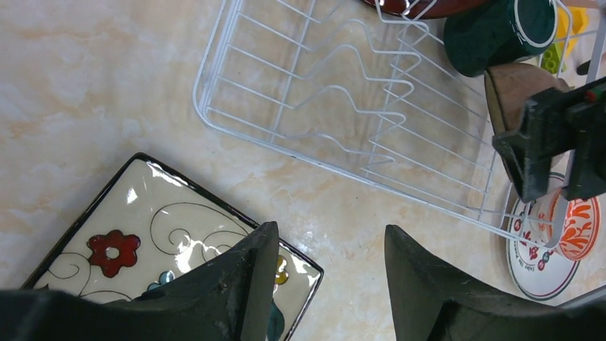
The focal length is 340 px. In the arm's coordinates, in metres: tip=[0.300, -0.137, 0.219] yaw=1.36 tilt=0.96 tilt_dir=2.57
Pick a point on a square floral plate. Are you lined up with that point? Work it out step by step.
Square floral plate: at (155, 226)
Going straight down, the gripper lands at: (240, 211)
Gap right in the image ~ -0.070 m
Gap up in the image ~ -0.012 m
Image right, in the arm's axes = (cos(yaw), sin(yaw)) = (cos(1.36), sin(1.36)) = (0.209, 0.978)
Image up, in the arm's axes = (-sin(yaw), cos(yaw)) = (-0.978, 0.209)
Move = gap right * image right + gap up * image up = -0.070 * (0.209, 0.978) + (-0.012) * (-0.978, 0.209) = (-0.003, -0.071) m
Target = tip + move = (0.300, -0.137) + (-0.003, -0.071) = (0.297, -0.208) m
Distance to move = sqrt((-0.003)**2 + (-0.071)**2) = 0.071 m
Lined up (within 0.02 m)? 0.071 >= 0.02, so no
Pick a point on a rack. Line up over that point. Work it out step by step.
Rack: at (329, 83)
Going straight down, the gripper lands at: (240, 211)
Gap right in the image ~ 0.099 m
Gap up in the image ~ 0.136 m
Image right, in the arm's axes = (cos(yaw), sin(yaw)) = (cos(1.36), sin(1.36)) = (0.209, 0.978)
Image up, in the arm's axes = (-sin(yaw), cos(yaw)) = (-0.978, 0.209)
Move = gap right * image right + gap up * image up = 0.099 * (0.209, 0.978) + 0.136 * (-0.978, 0.209) = (-0.112, 0.125) m
Target = tip + move = (0.300, -0.137) + (-0.112, 0.125) = (0.188, -0.012) m
Distance to move = sqrt((-0.112)**2 + 0.125**2) = 0.168 m
Lined up before moving (within 0.02 m)? 0.168 >= 0.02, so no
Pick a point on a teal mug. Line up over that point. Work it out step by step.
Teal mug: at (503, 31)
Going straight down, the gripper lands at: (240, 211)
Gap right in the image ~ 0.246 m
Gap up in the image ~ 0.180 m
Image right, in the arm's axes = (cos(yaw), sin(yaw)) = (cos(1.36), sin(1.36)) = (0.209, 0.978)
Image up, in the arm's axes = (-sin(yaw), cos(yaw)) = (-0.978, 0.209)
Move = gap right * image right + gap up * image up = 0.246 * (0.209, 0.978) + 0.180 * (-0.978, 0.209) = (-0.125, 0.278) m
Target = tip + move = (0.300, -0.137) + (-0.125, 0.278) = (0.175, 0.141) m
Distance to move = sqrt((-0.125)**2 + 0.278**2) = 0.305 m
Lined up before moving (within 0.02 m)? 0.305 >= 0.02, so no
